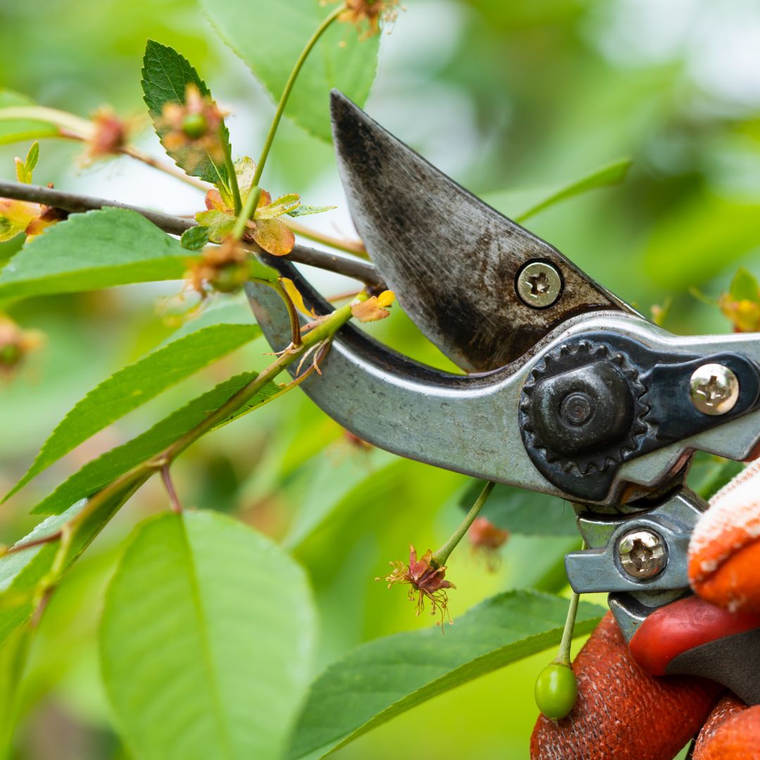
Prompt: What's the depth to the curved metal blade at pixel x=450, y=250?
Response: Approximately 26.2 cm.

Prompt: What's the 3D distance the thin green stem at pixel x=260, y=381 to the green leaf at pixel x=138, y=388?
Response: Approximately 2.1 cm.

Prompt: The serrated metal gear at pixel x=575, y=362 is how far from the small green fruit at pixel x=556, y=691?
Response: Approximately 5.7 cm.

